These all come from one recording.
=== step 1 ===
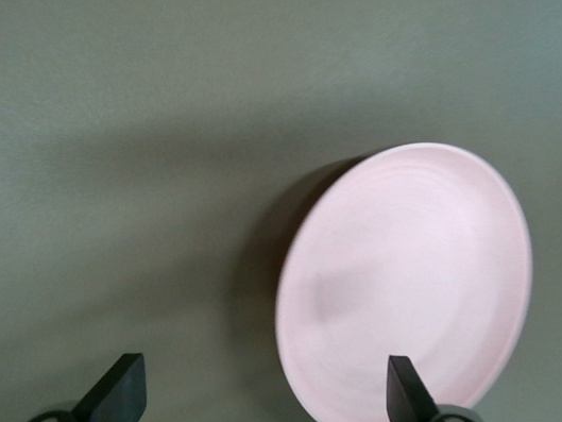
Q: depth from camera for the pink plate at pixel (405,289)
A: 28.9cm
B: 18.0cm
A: A
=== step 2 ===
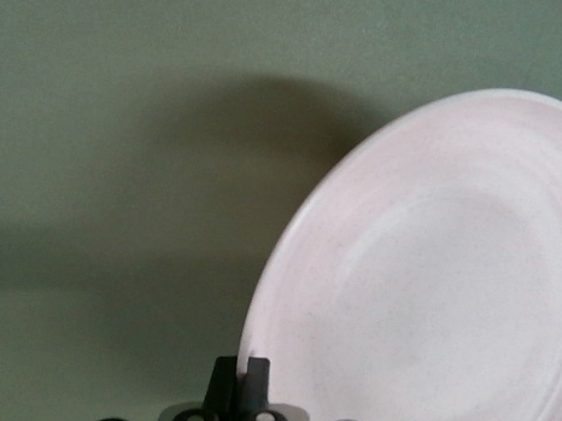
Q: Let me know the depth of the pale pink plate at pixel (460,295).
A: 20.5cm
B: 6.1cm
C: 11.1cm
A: A
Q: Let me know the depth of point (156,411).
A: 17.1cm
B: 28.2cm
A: B
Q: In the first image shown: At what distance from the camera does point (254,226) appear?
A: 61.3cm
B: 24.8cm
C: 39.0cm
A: B
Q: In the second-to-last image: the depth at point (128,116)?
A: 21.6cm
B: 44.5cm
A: A
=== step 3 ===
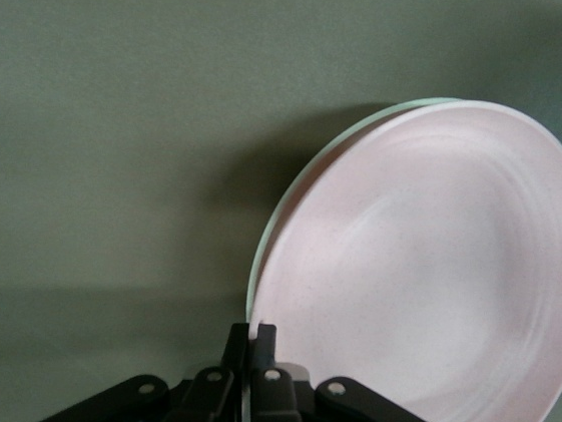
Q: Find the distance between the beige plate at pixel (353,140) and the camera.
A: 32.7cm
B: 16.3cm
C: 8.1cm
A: B
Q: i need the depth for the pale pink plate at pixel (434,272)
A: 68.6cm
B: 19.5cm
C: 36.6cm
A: B
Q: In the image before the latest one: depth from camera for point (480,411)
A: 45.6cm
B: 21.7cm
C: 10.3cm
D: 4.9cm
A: B
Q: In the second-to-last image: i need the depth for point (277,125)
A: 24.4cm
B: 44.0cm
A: A
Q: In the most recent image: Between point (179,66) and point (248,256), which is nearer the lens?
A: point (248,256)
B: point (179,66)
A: B
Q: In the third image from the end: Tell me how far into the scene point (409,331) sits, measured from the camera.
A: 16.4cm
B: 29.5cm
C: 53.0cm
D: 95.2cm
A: B
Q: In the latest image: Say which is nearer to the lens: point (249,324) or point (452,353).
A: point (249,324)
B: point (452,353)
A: A
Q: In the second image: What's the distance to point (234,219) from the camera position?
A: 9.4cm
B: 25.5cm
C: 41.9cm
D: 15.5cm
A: B
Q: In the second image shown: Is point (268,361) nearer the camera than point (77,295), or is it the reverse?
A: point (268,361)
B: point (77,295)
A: A
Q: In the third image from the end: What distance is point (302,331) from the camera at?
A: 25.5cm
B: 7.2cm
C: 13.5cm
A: A
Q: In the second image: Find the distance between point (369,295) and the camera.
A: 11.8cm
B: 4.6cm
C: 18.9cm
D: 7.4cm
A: C
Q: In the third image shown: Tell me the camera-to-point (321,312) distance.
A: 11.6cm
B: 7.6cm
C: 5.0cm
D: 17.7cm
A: D
